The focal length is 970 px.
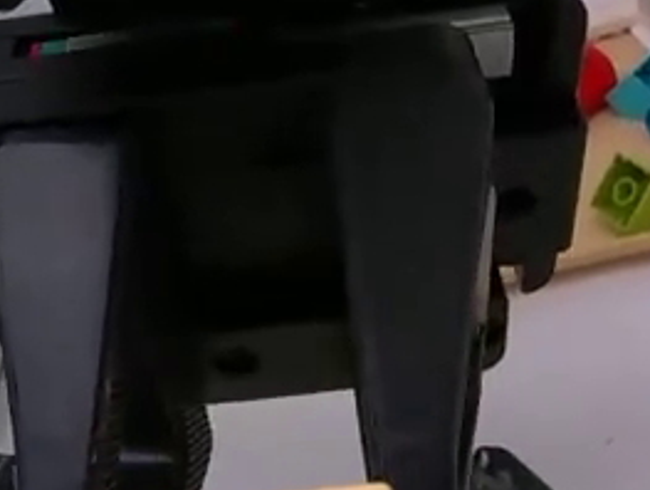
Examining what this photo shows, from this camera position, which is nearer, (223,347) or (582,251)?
(223,347)

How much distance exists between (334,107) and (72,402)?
49mm

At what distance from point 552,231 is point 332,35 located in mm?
52

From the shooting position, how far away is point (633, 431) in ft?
1.325

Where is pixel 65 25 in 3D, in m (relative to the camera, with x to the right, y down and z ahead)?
(-0.039, -0.033, 0.140)

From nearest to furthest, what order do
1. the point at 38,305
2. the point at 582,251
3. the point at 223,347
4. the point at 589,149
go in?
1. the point at 38,305
2. the point at 223,347
3. the point at 582,251
4. the point at 589,149

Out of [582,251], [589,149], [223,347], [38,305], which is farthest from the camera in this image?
[589,149]

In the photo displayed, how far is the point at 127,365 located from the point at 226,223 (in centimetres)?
3.3

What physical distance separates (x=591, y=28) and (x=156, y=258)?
1.905 ft

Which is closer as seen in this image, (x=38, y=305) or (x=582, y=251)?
(x=38, y=305)

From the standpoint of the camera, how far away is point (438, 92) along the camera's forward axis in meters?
0.127

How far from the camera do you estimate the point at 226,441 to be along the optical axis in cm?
47.1

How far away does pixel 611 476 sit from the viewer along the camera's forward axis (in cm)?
39.1

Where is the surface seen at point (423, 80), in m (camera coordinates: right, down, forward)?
(0.013, -0.022, 0.128)

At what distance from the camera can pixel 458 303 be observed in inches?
4.40

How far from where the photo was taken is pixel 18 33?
139 millimetres

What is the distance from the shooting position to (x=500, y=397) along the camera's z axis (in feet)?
1.444

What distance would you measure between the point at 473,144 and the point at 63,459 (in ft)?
0.201

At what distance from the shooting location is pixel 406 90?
127mm

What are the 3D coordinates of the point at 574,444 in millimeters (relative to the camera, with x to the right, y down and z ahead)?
(99, 79, 408)

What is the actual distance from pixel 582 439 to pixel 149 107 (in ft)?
1.063

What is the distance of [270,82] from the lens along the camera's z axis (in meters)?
0.126
